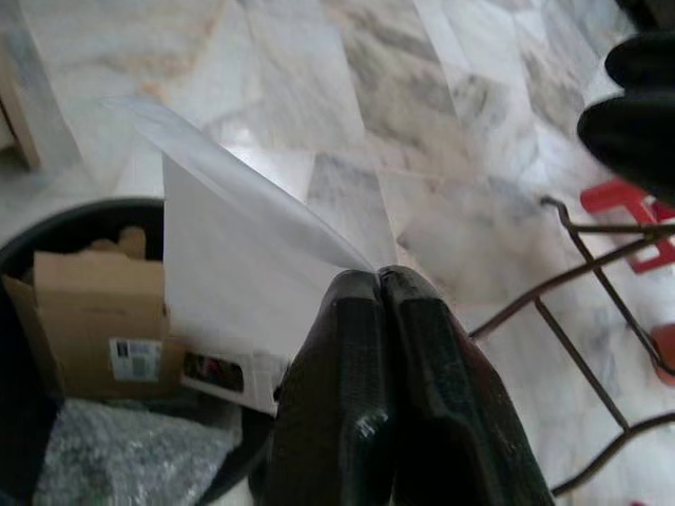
Could you tell me how far apart point (218,50) and point (10,122) really are? Use m.
0.445
So how far away from us is point (218,50) in this picture? Use m.
0.821
Quick sanity check: point (483,95) more than 0.5 metres out from the camera?
yes
Report the depth value at point (10,122). Use m.
0.478
Which is farther out, point (320,95) or point (79,114)?
point (320,95)
Tell me the distance from the viewpoint to point (424,67). Use m.
1.062
In this photo, does point (457,268) lie less than 0.5 metres from the point the shot was taken from?
no
What's the length of the vector from point (457,268) to point (424,67)? Use m.
0.516
